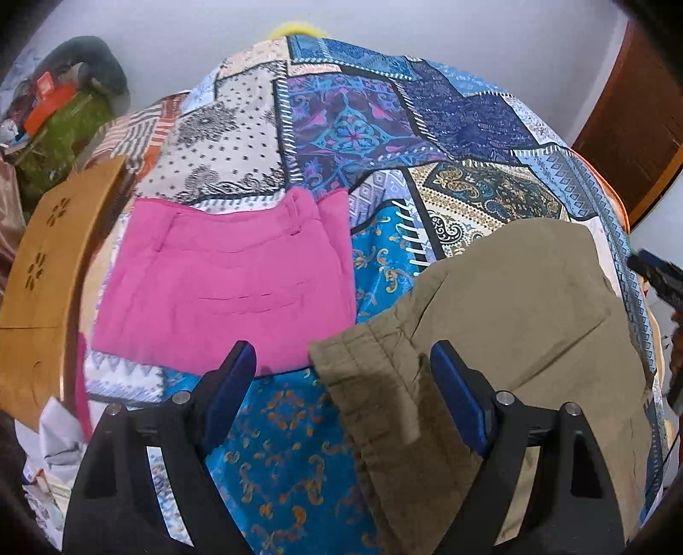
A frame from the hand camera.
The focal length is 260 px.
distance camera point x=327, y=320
0.171 m
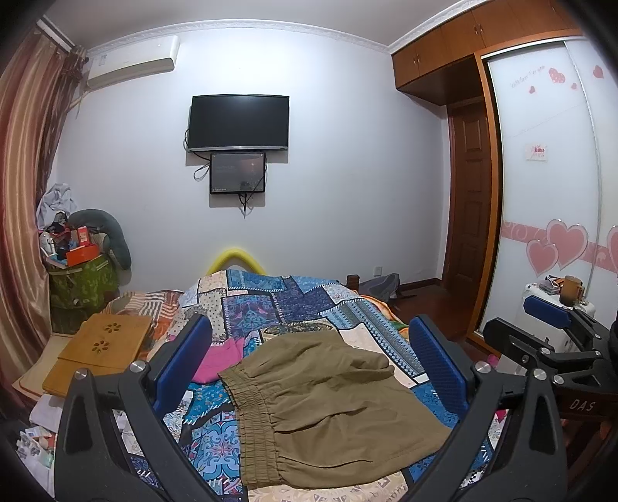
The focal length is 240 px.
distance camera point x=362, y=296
0.906 m
